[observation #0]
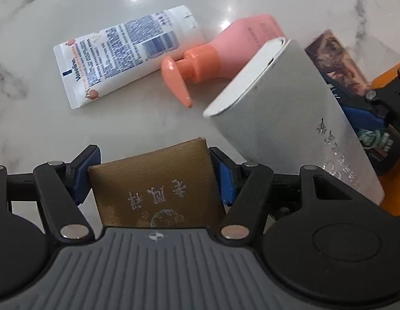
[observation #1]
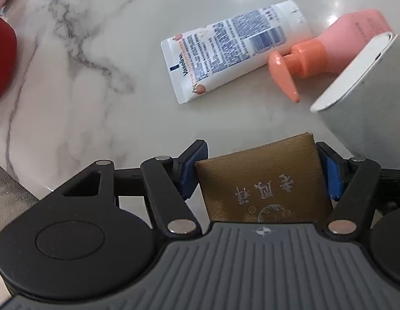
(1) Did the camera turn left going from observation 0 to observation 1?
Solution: yes
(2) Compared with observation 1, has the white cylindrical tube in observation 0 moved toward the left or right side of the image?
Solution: left
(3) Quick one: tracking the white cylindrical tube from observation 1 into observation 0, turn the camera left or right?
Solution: left
